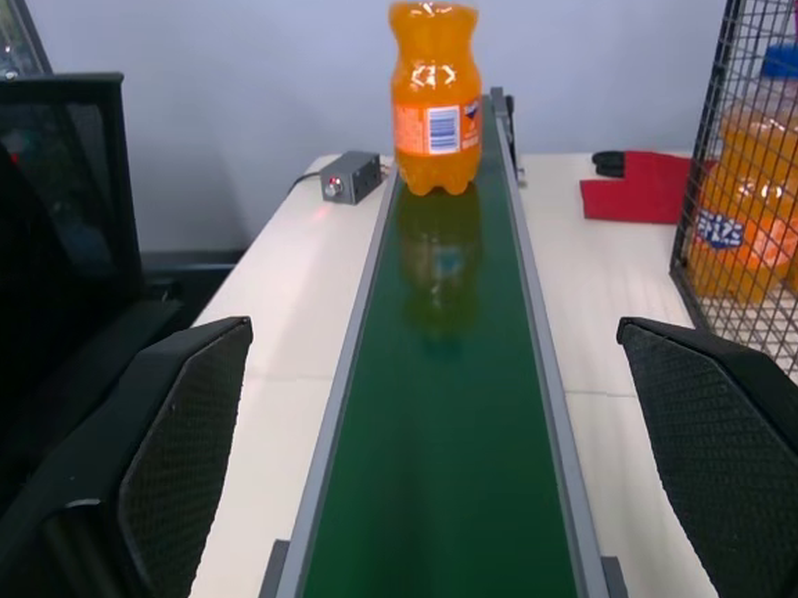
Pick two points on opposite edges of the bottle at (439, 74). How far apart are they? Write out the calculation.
Physical span ≈ 5.9 cm
Edge pixels: (392, 75), (478, 74)
Span in the image = √((478 - 392)² + (75 - 74)²) = 86 px
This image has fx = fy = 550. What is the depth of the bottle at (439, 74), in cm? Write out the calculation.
Depth = focal length · physical span / span in the image = 550 · 5.9 / 86 = 37.7 cm
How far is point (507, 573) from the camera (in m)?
0.156
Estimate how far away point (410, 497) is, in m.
0.181
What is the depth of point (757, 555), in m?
0.065
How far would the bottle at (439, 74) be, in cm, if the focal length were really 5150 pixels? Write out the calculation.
Depth = focal length · physical span / span in the image = 5150 · 5.9 / 86 = 353.3 cm
